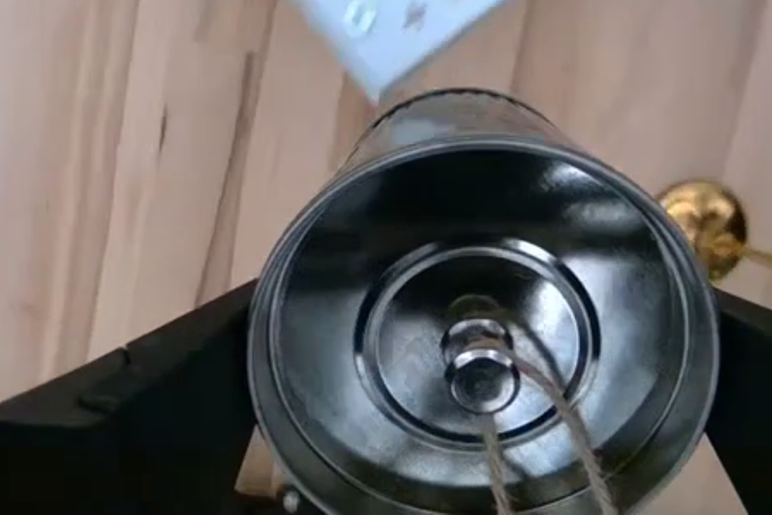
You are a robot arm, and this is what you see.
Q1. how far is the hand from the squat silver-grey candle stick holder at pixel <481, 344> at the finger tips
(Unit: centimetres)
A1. 2.9cm.

